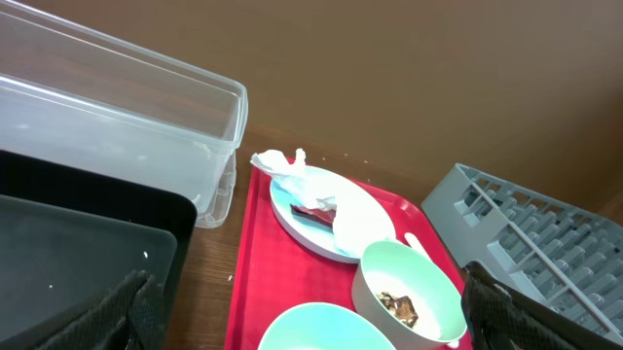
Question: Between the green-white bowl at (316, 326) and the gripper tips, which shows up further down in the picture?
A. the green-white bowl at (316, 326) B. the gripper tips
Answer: A. the green-white bowl at (316, 326)

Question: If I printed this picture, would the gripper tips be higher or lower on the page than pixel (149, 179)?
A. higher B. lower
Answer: B. lower

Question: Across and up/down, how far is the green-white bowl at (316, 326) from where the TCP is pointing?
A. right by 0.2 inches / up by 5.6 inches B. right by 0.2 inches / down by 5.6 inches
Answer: B. right by 0.2 inches / down by 5.6 inches

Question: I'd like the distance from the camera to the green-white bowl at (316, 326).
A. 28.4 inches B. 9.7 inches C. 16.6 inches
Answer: B. 9.7 inches

